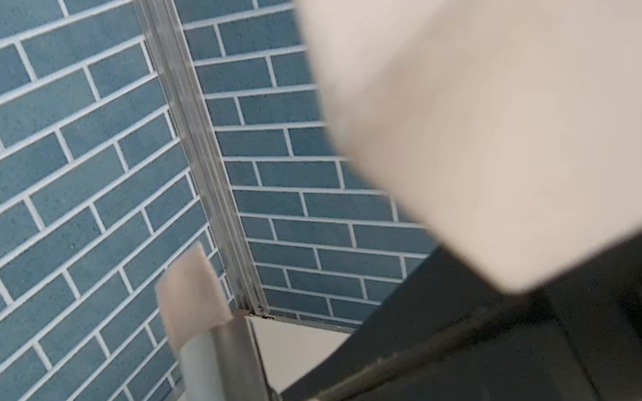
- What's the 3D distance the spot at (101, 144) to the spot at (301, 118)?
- Estimated: 23.3 cm.
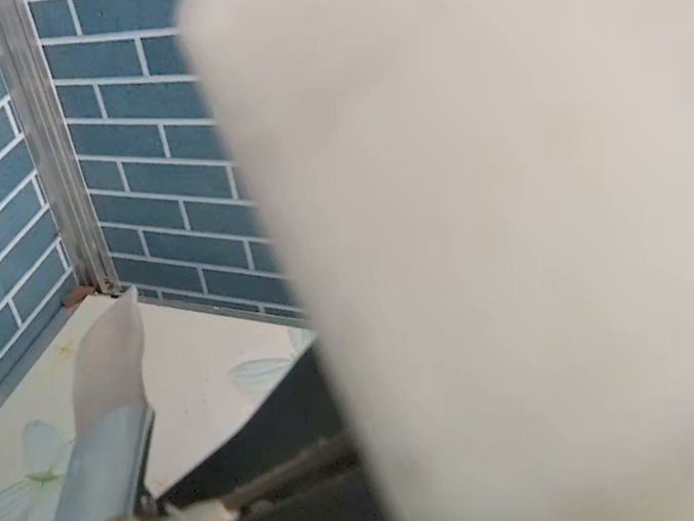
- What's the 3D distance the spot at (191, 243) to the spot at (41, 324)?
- Estimated: 18.9 cm.
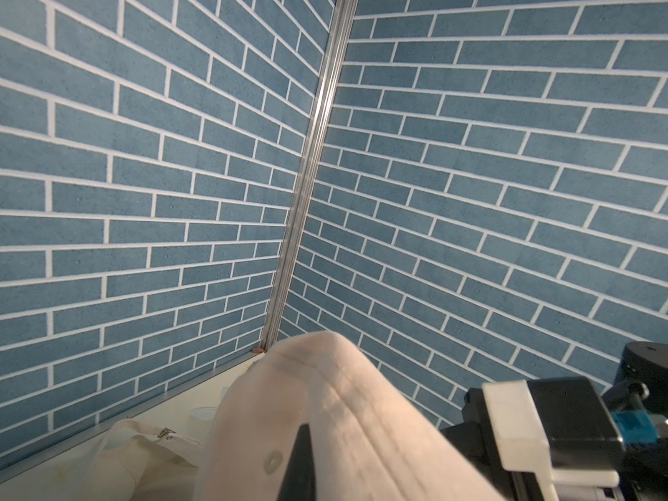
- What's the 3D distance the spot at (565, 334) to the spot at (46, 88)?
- Estimated: 79.9 cm.
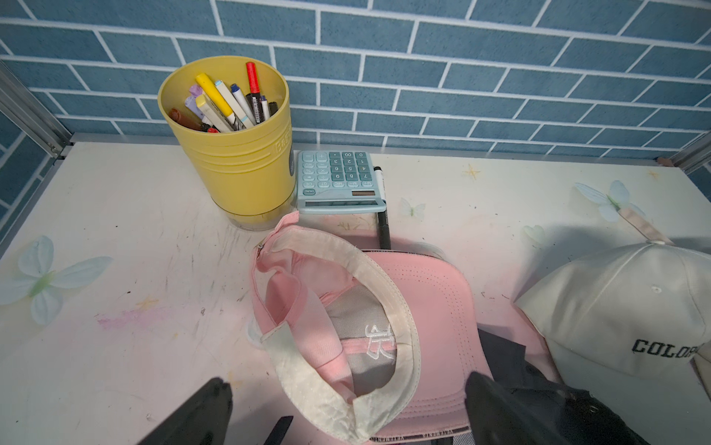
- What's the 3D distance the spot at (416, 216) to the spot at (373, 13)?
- Estimated: 24.8 cm.
